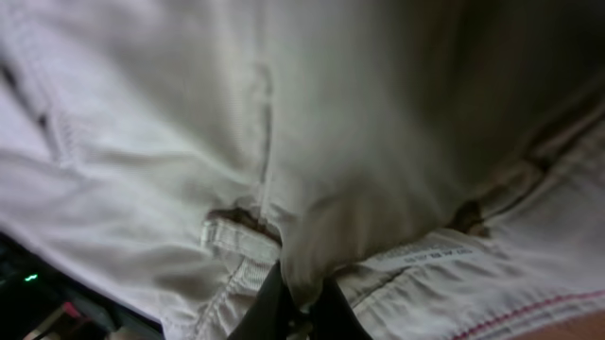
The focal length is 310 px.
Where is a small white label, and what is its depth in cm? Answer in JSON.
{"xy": [446, 246], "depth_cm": 12.7}
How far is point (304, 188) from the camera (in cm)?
13.7
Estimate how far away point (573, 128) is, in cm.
9.0
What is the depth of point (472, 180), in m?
0.111
